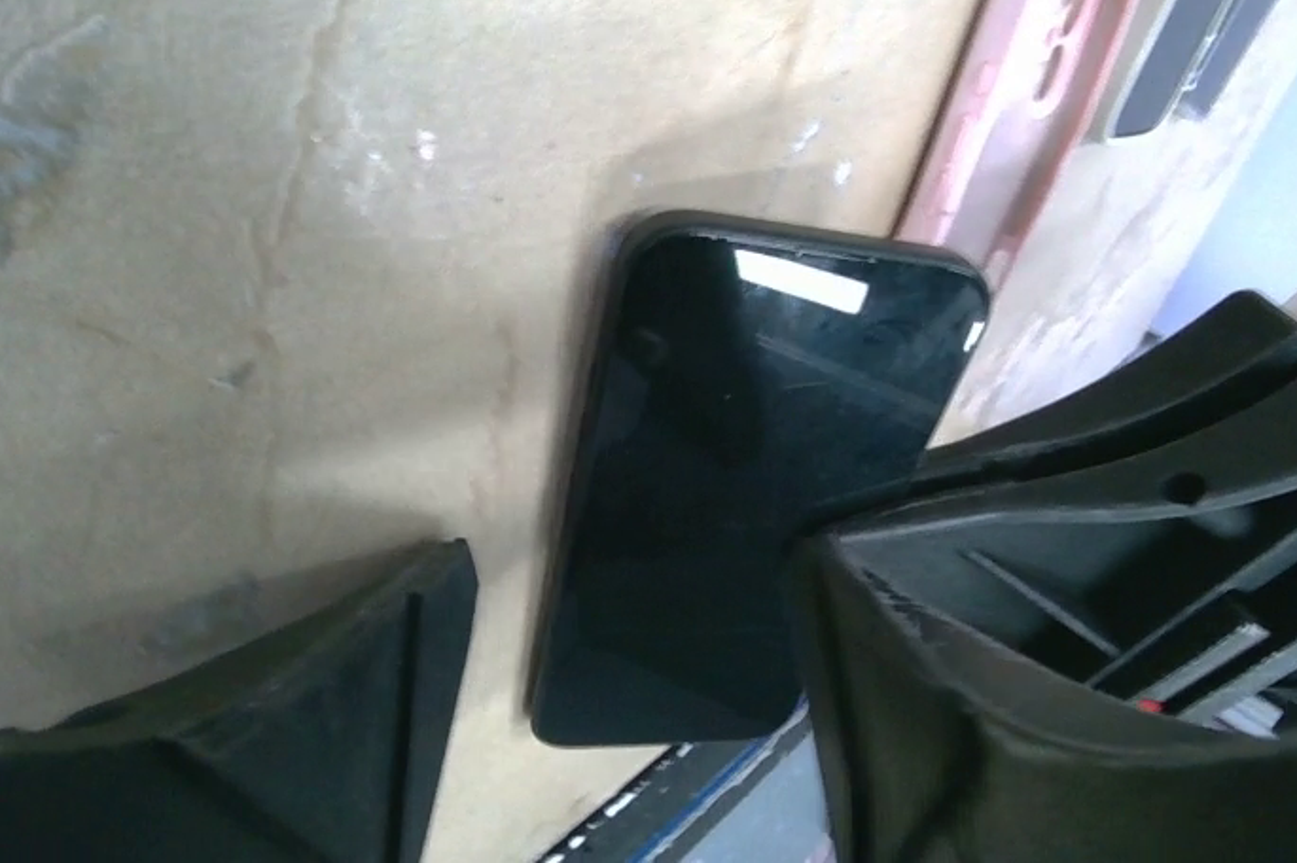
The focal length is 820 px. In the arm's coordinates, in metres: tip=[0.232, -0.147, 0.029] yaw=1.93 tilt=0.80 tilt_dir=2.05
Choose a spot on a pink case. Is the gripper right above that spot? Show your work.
Pink case: pixel (1059, 0)
Where the gripper would land: (568, 499)
Gap right in the picture ≈ 0.185 m
Gap up in the picture ≈ 0.054 m
Picture right, in the arm's axes = (cos(yaw), sin(yaw)) = (cos(1.93), sin(1.93)) = (-0.352, 0.936)
Picture up, in the arm's axes = (-sin(yaw), cos(yaw)) = (-0.936, -0.352)
Move = gap right * picture right + gap up * picture up = 0.185 * (-0.352, 0.936) + 0.054 * (-0.936, -0.352) = (-0.116, 0.154) m
Target = tip + move = (0.232, -0.147) + (-0.116, 0.154) = (0.116, 0.007) m
Distance to move = sqrt((-0.116)^2 + 0.154^2) = 0.193 m
Lined up (within 0.02 m)? 0.193 >= 0.02, so no
